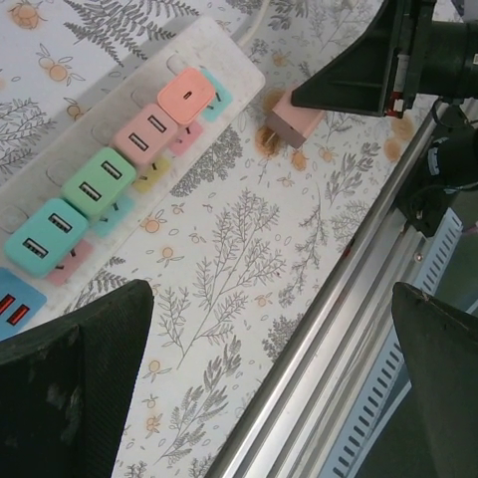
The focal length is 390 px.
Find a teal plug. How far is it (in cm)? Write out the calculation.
Location: (99, 183)
Edges: (75, 207), (123, 159)
Span in the image = √((123 - 75)² + (207 - 159)²) = 68 px
True span ≈ 3.9 cm
Depth = focal length · true span / span in the image = 390 · 3.9 / 68 = 22.4 cm
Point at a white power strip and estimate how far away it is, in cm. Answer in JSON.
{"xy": [203, 47], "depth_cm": 32.1}
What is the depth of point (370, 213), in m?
0.442
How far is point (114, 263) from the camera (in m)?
0.295
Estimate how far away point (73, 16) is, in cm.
30.0
